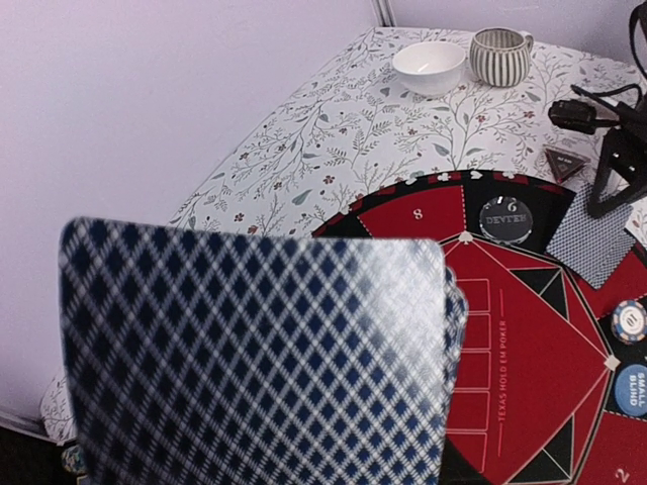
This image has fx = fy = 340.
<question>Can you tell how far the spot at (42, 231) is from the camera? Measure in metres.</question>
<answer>0.393 m</answer>
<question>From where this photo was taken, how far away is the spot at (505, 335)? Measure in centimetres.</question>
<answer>27.8 cm</answer>
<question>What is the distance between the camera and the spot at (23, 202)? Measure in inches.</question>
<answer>14.1 in</answer>
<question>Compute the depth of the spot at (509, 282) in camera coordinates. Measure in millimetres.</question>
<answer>305 mm</answer>
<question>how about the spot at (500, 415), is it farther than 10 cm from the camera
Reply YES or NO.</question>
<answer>YES</answer>
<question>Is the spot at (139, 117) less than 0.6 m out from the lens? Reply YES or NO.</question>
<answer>YES</answer>
